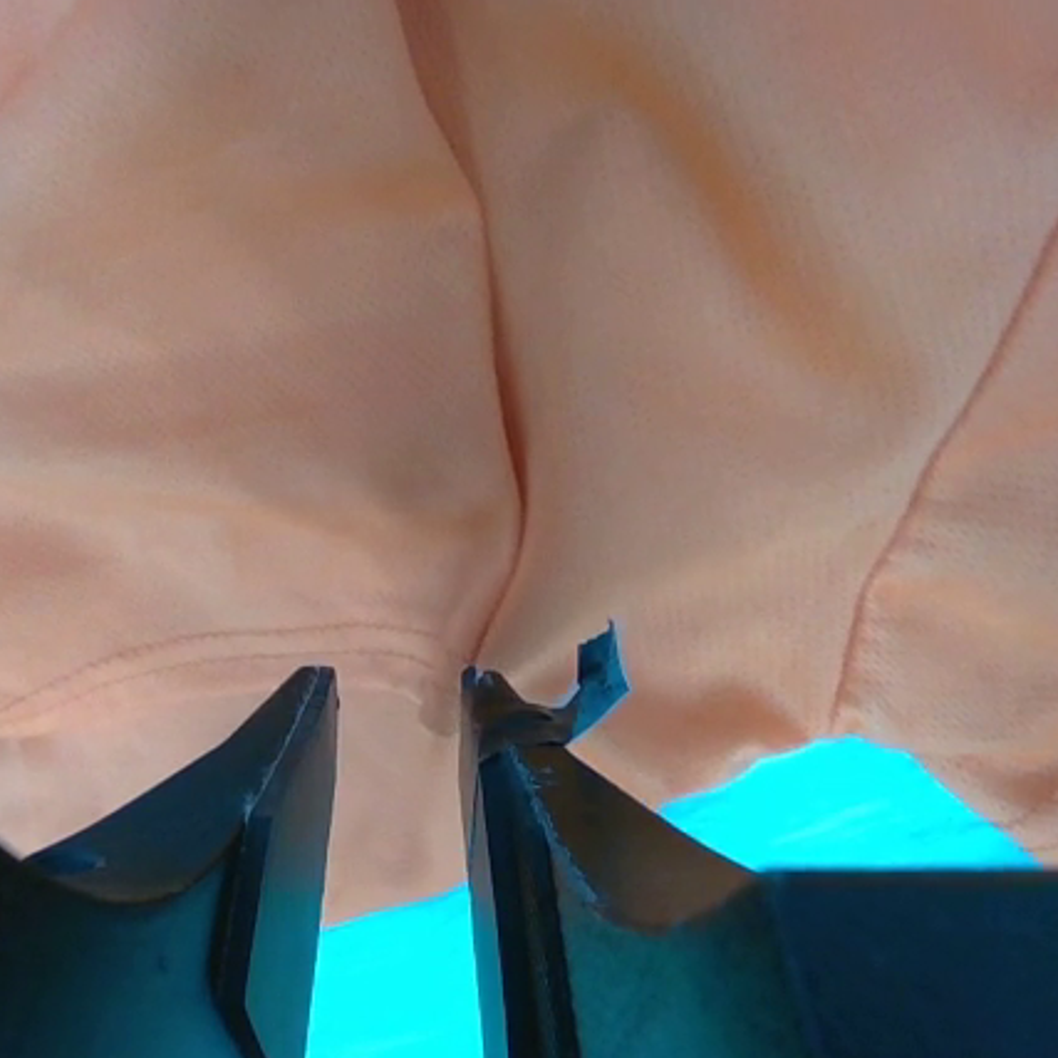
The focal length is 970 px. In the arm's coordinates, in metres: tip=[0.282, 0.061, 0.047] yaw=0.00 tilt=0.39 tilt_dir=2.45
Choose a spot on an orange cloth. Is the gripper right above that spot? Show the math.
Orange cloth: pixel (236, 353)
Spot straight below the gripper: (460, 554)
Error right in the image ≈ -0.041 m
Error up in the image ≈ 0.034 m
Image right, in the arm's axes = (cos(yaw), sin(yaw)) = (cos(0.00), sin(0.00)) = (1.000, 0.000)
Image up, in the arm's axes = (-sin(yaw), cos(yaw)) = (0.000, 1.000)
Move = error right * image right + error up * image up = -0.041 * (1.000, 0.000) + 0.034 * (0.000, 1.000) = (-0.041, 0.034) m
Target = tip + move = (0.282, 0.061) + (-0.041, 0.034) = (0.241, 0.095) m
Length of the move = sqrt((-0.041)^2 + 0.034^2) = 0.053 m
Lined up (within 0.02 m)? 0.053 >= 0.02, so no
